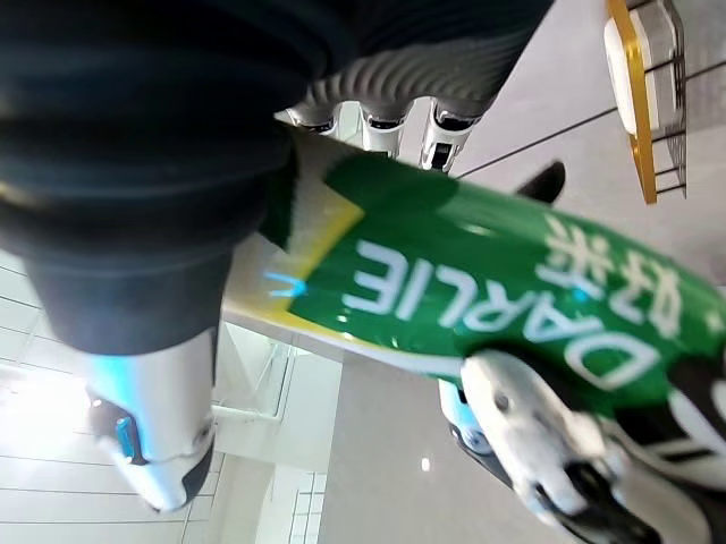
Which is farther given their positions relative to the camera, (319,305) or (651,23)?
(651,23)

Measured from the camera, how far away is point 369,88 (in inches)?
4.13

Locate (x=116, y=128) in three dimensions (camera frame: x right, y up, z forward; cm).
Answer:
(-3.0, 2.1, 4.8)

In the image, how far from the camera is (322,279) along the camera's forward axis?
0.117 metres

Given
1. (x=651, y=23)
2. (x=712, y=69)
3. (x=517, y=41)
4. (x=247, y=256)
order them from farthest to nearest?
1. (x=712, y=69)
2. (x=651, y=23)
3. (x=247, y=256)
4. (x=517, y=41)

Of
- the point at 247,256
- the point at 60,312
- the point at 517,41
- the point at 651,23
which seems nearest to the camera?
the point at 60,312

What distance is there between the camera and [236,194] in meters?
0.063

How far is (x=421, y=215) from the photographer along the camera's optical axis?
114 mm

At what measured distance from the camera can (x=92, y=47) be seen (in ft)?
0.153

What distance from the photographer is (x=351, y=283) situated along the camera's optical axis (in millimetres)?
116

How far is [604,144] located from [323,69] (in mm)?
737

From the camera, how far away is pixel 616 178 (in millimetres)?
680

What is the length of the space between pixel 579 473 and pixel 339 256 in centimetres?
8.6

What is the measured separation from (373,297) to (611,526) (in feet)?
0.313

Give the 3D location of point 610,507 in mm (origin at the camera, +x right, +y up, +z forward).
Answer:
(71, -59, 95)

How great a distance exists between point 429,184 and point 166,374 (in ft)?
0.293

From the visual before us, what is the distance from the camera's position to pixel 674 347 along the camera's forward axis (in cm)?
10.7

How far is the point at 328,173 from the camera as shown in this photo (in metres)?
0.108

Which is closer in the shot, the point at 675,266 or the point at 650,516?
the point at 650,516

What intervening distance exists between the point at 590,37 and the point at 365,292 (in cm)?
59.2

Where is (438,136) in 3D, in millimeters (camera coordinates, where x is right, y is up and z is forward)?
(38, 61, 145)

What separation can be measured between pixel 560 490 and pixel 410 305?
0.065m

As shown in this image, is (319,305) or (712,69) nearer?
(319,305)
